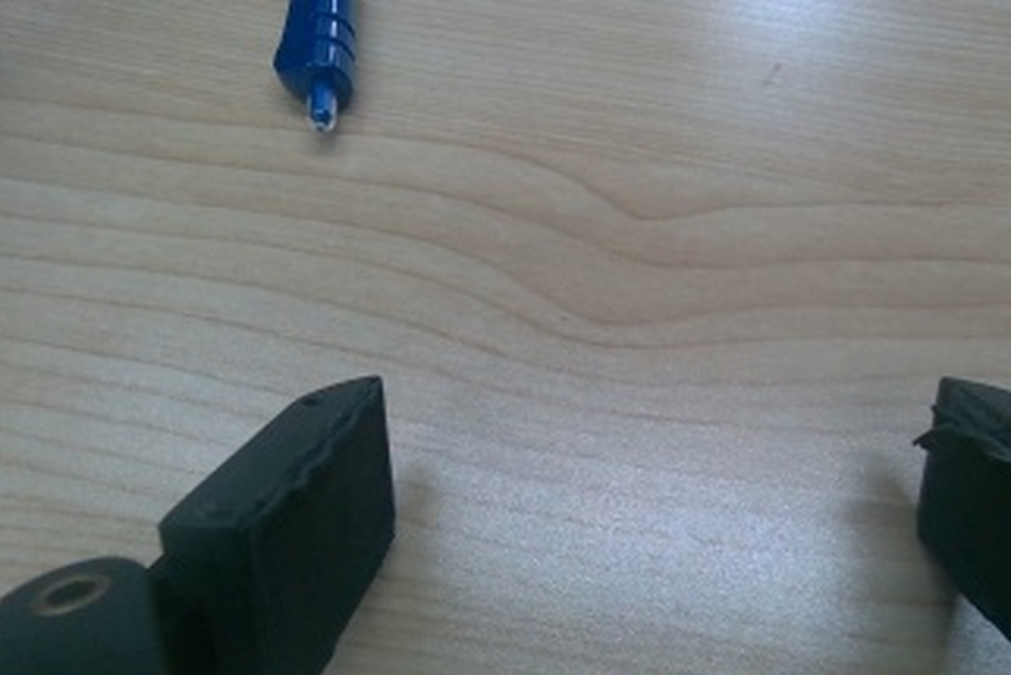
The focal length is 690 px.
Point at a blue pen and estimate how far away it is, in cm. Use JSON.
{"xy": [315, 54], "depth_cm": 14.1}
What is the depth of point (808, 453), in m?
0.11
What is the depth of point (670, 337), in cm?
11.9
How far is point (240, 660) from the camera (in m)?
0.06
